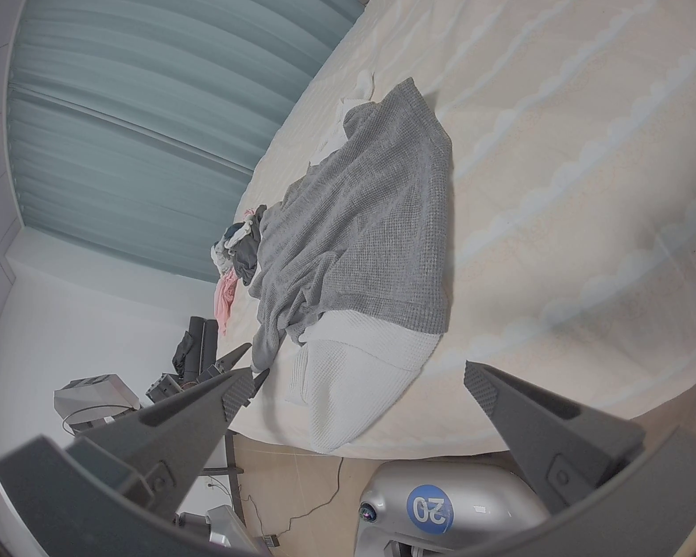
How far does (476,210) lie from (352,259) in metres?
0.140

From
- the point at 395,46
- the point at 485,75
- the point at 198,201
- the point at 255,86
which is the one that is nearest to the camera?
the point at 485,75

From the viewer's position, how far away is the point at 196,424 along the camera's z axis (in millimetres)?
55

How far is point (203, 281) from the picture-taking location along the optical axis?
8.051 ft

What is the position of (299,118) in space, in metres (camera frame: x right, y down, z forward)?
(-0.216, -0.673, 0.825)

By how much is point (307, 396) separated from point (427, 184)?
0.893ft

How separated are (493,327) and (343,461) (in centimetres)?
98.6

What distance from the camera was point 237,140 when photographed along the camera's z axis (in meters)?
1.345

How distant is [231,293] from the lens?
944mm

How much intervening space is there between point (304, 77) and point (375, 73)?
3.917 ft

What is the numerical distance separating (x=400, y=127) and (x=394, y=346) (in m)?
0.244

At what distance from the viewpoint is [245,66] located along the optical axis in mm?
962

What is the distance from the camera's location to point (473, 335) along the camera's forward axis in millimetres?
160

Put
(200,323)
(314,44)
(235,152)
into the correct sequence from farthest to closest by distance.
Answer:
(200,323)
(235,152)
(314,44)

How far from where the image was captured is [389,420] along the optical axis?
0.212 meters

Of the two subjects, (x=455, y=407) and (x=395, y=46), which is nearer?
(x=455, y=407)

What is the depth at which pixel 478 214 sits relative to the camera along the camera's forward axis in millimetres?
170

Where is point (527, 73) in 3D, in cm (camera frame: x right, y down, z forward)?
(16.5, -18.3, 12.2)

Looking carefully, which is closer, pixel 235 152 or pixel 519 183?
pixel 519 183

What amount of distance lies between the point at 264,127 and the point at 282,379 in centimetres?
159.3

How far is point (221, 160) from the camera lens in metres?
1.428

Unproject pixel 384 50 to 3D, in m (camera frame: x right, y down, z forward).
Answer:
(0.072, -0.459, 0.325)

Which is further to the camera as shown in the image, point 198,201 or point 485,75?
point 198,201
